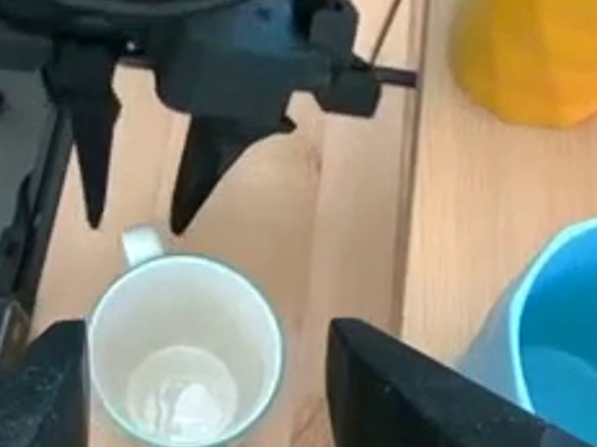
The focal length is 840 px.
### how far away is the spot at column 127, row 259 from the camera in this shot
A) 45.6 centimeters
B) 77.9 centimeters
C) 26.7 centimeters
A

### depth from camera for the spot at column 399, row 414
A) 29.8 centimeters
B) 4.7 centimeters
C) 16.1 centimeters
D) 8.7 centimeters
D

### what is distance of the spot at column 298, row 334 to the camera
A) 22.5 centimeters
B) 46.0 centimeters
B

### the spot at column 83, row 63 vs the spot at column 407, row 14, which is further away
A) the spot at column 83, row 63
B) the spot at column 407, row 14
B

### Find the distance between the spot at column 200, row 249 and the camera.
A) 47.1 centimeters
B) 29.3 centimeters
A

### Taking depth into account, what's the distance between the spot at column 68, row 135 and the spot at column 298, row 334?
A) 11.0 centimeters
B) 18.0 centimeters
B

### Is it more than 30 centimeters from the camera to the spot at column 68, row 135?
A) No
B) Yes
B

